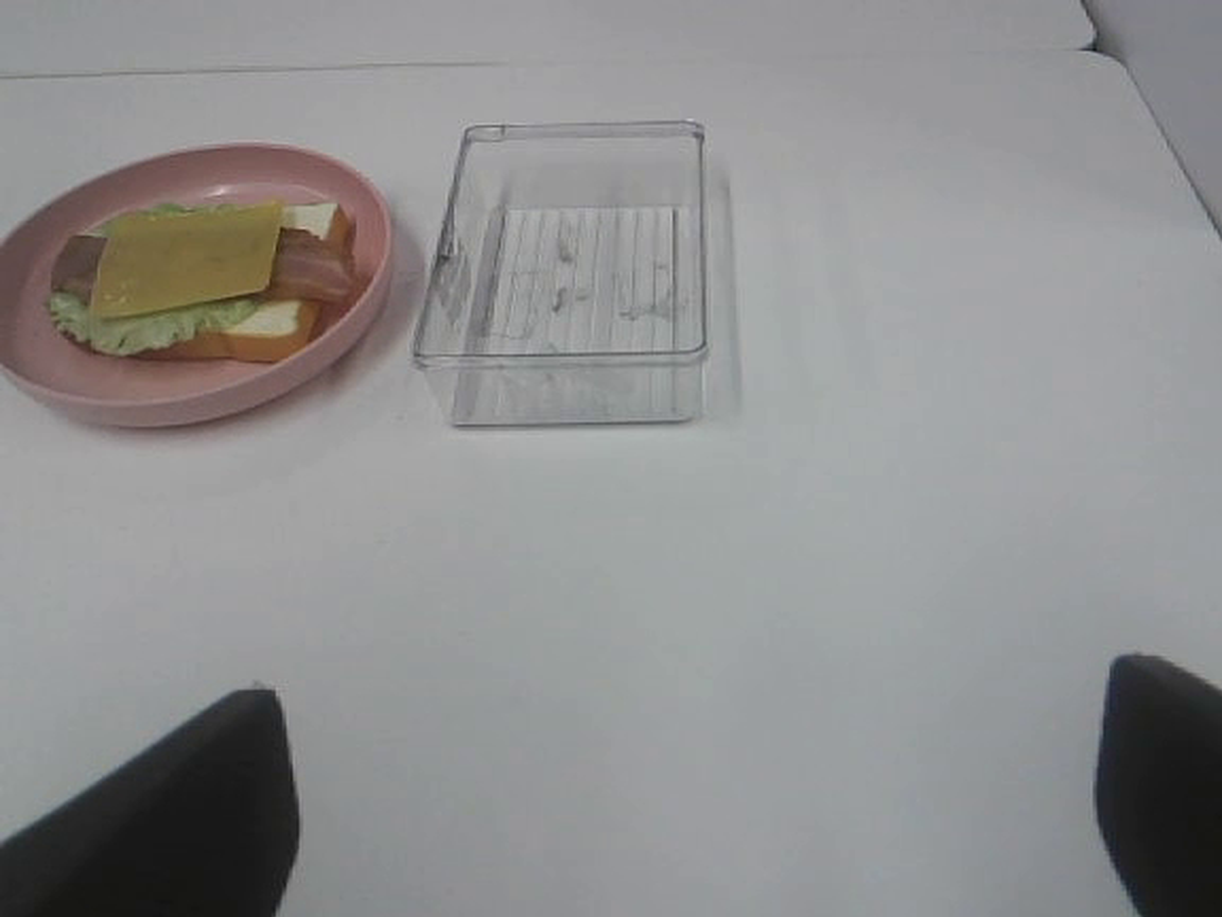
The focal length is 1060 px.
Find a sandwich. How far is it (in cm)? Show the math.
Pixel: (172, 281)
Opposite edges: (51, 282), (353, 282)
Apparent size = 353 - 51 = 302 px
Real size ≈ 14.3 cm
Depth = focal length × real size / apparent size = 1060 × 14.3 / 302 = 50.2 cm
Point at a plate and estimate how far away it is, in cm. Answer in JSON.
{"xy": [92, 387], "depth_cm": 51.4}
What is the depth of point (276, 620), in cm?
43.4
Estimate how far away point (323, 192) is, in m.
0.60
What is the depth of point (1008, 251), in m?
0.57
